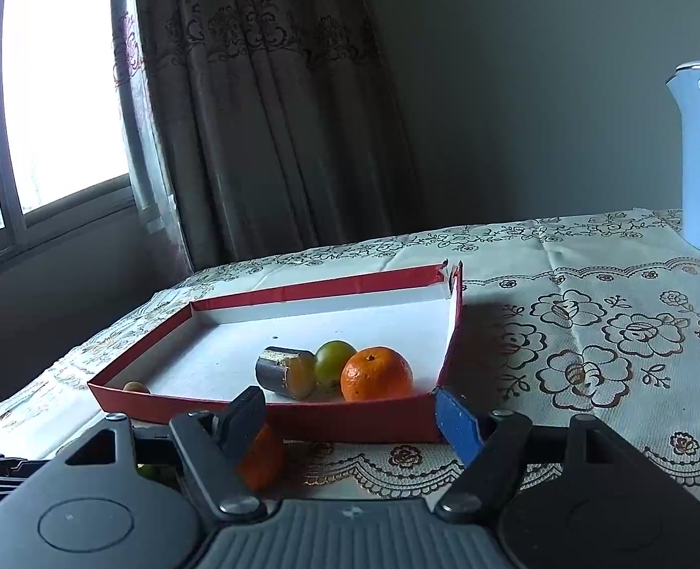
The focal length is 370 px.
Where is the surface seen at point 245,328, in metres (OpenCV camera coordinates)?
(-0.115, 0.048, 0.405)

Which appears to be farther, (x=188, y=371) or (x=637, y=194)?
(x=637, y=194)

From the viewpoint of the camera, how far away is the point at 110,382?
0.310 meters

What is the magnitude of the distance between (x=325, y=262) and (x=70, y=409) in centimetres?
42.3

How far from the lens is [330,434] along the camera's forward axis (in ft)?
0.677

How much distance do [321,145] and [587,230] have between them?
76.4 cm

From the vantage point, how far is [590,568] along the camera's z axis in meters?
0.033

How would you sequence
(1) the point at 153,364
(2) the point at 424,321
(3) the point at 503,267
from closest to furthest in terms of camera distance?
(2) the point at 424,321 < (1) the point at 153,364 < (3) the point at 503,267

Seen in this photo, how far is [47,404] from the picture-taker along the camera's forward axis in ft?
1.102

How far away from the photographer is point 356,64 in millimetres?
1151

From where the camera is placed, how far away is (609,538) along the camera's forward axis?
3.8 centimetres

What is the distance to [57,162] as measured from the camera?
29.60 inches

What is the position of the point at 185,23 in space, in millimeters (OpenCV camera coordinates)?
(-401, -645, 701)

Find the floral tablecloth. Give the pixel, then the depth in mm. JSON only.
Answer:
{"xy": [607, 349], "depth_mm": 216}

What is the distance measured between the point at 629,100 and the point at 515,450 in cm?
113.2

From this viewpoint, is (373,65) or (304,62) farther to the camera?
(373,65)

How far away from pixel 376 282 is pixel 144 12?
92.2 centimetres

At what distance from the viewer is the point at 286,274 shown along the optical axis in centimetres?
57.5
